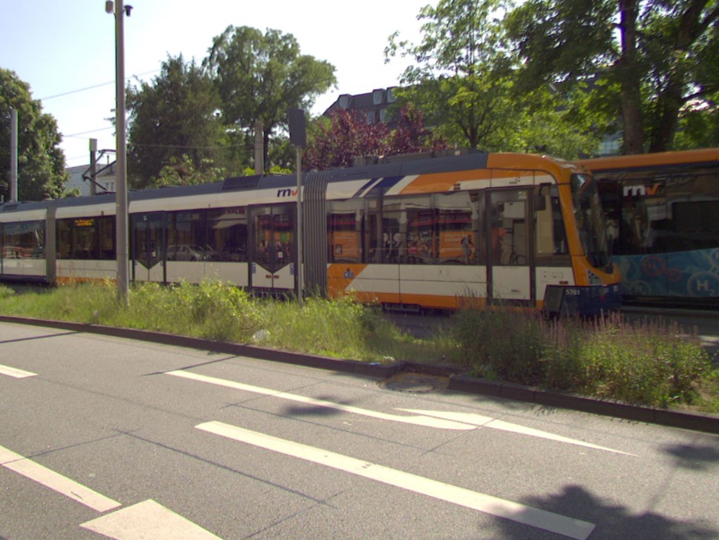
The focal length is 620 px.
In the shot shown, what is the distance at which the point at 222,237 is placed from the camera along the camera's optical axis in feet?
64.7

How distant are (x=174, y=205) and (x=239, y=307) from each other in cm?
912

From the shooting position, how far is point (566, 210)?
46.3 feet

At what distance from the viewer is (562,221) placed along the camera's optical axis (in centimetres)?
1416

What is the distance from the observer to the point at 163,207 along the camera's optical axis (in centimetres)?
1781

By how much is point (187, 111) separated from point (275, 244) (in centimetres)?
1882

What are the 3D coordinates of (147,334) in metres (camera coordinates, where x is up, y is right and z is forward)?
(-1.02, -3.41, 9.77)

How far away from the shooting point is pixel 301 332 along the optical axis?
8.77m

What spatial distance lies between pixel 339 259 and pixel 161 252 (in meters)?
8.93

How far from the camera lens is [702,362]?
6.68 meters

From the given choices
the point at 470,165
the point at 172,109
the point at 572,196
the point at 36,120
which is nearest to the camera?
the point at 572,196

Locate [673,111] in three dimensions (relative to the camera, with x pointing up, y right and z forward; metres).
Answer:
(4.93, 9.81, 21.54)

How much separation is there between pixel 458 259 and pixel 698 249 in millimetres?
4851

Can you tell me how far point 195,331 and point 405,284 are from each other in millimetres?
5342

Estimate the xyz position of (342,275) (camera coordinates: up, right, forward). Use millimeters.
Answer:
(-130, -416, 14447)

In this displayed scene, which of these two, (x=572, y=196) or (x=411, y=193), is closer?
(x=572, y=196)

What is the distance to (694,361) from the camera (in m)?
6.65

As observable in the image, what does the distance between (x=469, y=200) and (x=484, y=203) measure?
2.53 m

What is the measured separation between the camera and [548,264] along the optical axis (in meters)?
12.0

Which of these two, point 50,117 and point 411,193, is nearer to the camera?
point 411,193

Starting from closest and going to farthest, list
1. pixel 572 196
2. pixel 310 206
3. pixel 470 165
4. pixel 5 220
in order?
pixel 572 196 < pixel 470 165 < pixel 310 206 < pixel 5 220

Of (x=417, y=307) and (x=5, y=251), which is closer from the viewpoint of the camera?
(x=417, y=307)

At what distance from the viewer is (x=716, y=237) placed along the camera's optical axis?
45.8 ft
